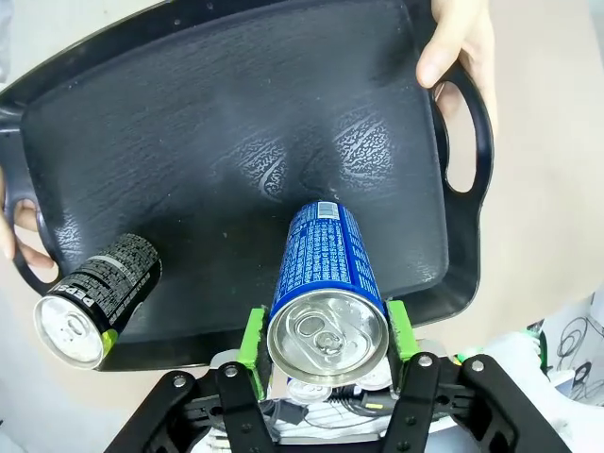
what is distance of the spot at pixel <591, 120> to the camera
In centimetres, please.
38.6
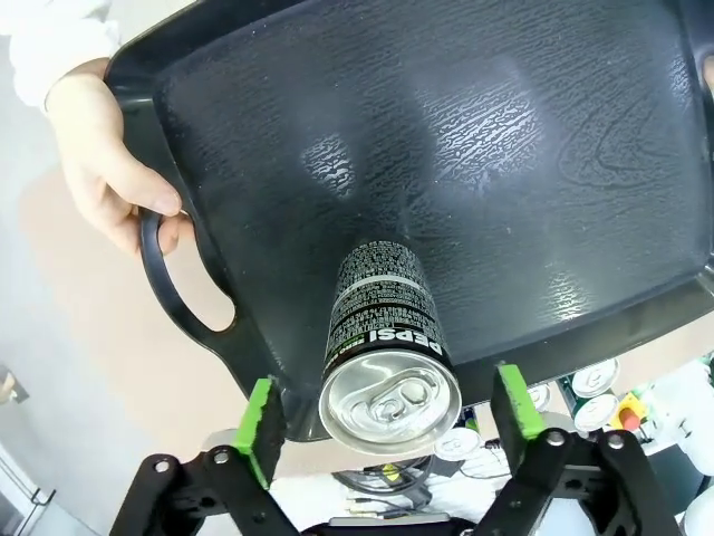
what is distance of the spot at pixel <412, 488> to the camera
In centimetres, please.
79.0
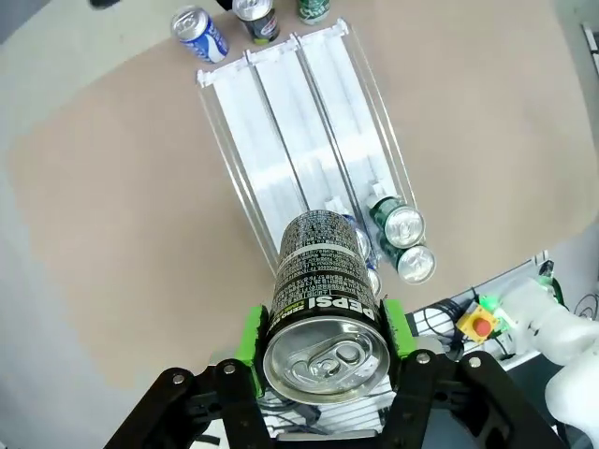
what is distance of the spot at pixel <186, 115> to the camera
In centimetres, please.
49.7
